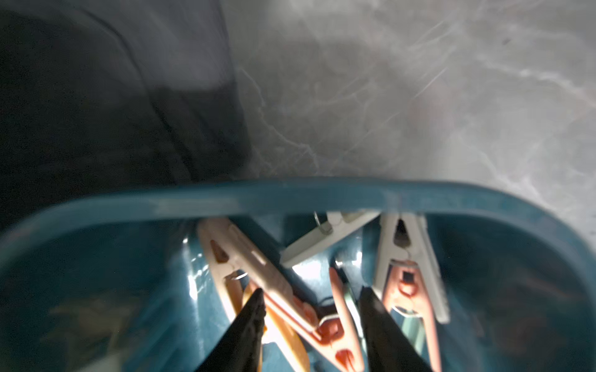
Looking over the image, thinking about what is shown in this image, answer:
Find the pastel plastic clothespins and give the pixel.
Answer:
(254, 264)

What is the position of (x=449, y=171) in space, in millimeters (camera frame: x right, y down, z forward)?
(71, -5, 105)

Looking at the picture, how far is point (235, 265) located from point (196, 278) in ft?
0.10

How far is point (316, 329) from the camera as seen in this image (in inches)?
4.37

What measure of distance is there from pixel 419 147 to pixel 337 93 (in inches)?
1.84

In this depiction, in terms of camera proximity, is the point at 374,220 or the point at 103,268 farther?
the point at 374,220

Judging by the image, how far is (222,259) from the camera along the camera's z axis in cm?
10.2

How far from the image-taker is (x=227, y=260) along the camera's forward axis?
102mm

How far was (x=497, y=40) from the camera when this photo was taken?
93mm

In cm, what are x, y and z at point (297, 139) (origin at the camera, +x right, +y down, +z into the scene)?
(-0.5, -1.9, 10.2)

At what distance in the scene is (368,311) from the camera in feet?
0.23

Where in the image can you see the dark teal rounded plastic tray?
(290, 193)

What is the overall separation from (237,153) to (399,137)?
0.259 feet

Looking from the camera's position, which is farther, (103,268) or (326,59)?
(326,59)

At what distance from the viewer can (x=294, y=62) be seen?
9.5 centimetres

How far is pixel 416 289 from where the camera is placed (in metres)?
0.10

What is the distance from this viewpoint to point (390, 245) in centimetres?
10.1

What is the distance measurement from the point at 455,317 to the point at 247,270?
10.2cm
